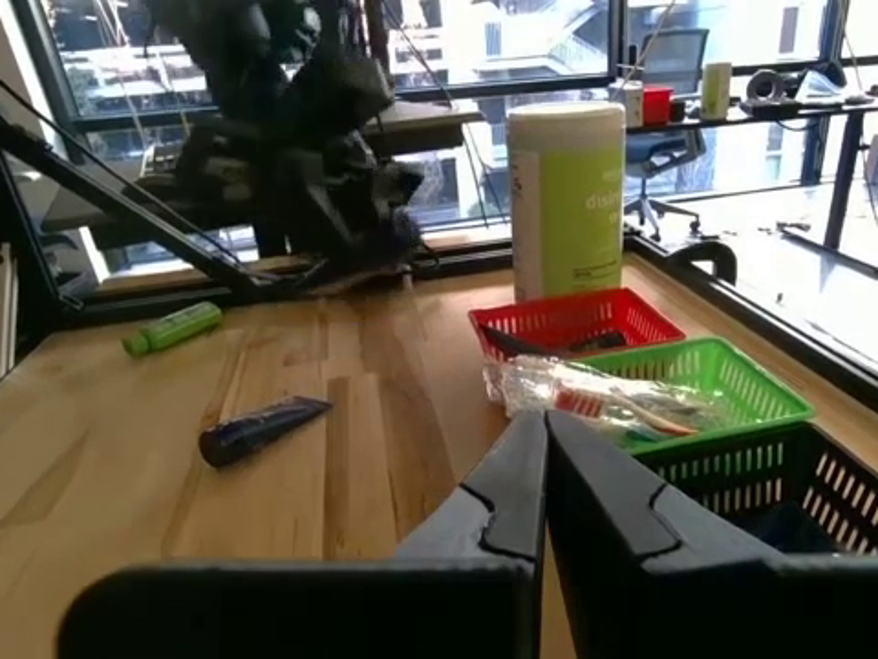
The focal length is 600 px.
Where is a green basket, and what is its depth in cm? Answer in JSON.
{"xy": [705, 365], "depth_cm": 44.2}
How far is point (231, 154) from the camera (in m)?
0.389
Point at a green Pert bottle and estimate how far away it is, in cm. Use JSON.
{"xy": [200, 317], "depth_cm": 63.9}
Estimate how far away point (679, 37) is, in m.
3.343
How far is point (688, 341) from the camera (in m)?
0.439
